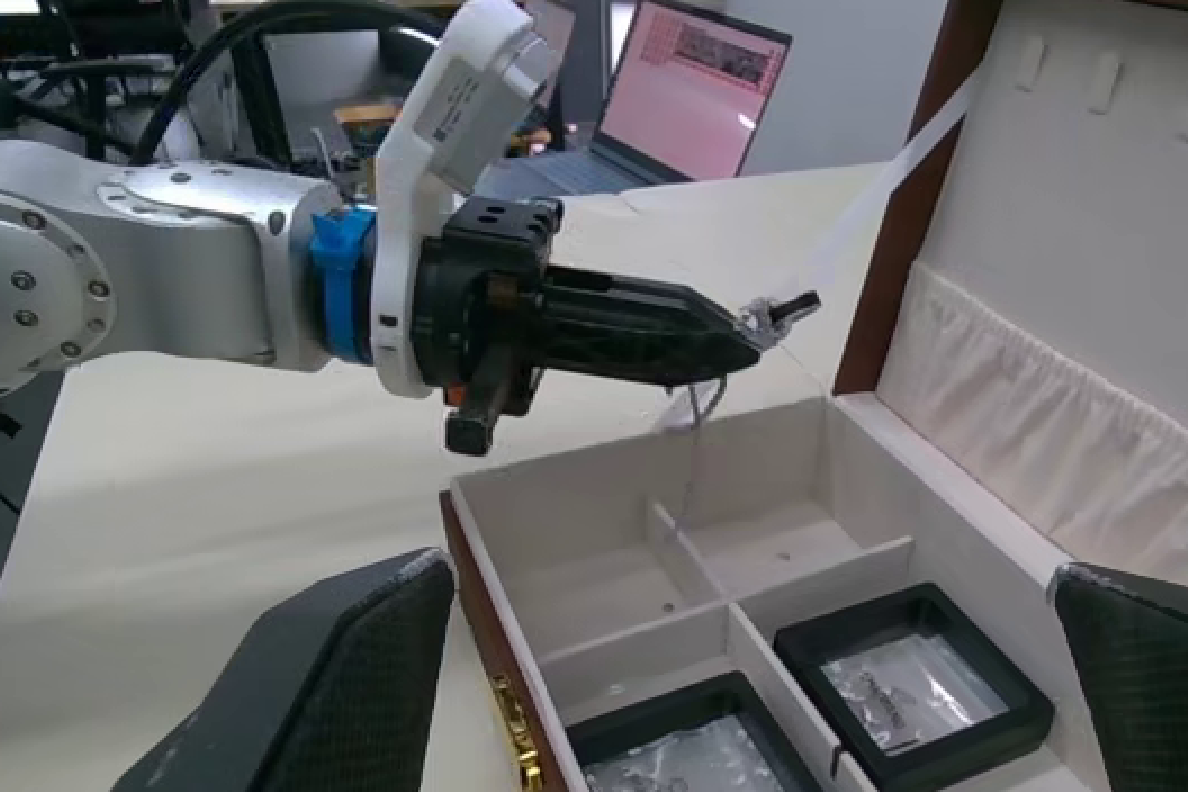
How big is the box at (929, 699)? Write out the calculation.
Physical span ≈ 7.0 cm
Endpoints: (858, 604), (982, 770)
Span in the image = √((982 − 858)² + (770 − 604)²) = 207 px
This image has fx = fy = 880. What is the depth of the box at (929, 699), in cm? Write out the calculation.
Distance = focal length × physical span / span in the image = 880 × 7.0 / 207 = 29.8 cm
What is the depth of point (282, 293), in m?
0.27
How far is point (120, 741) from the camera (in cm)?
29.4
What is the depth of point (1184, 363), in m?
0.26
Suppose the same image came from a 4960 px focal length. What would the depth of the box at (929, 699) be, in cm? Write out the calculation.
Distance = focal length × physical span / span in the image = 4960 × 7.0 / 207 = 167.7 cm
